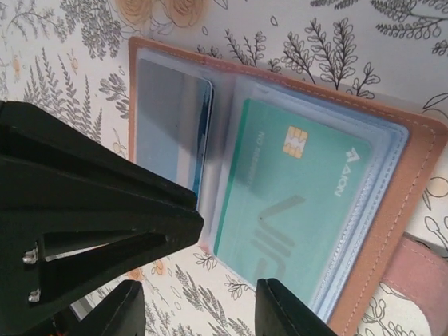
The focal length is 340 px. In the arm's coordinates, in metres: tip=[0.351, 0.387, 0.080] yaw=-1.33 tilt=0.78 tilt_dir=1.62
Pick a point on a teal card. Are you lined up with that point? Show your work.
Teal card: pixel (301, 161)
Spot straight below the gripper: (310, 226)
Offset right in the picture ≈ -0.005 m
Offset up in the picture ≈ 0.025 m
Picture right, in the arm's axes = (cos(yaw), sin(yaw)) = (cos(-1.33), sin(-1.33)) = (0.238, -0.971)
Picture up, in the arm's axes = (-sin(yaw), cos(yaw)) = (0.971, 0.238)
Move = offset right × picture right + offset up × picture up = -0.005 × (0.238, -0.971) + 0.025 × (0.971, 0.238) = (0.023, 0.011) m
New position = tip + move = (0.351, 0.387) + (0.023, 0.011) = (0.374, 0.398) m
Length of the move = √(0.023² + 0.011²) = 0.025 m
Lined up (within 0.02 m)? 0.025 ≥ 0.02, so no
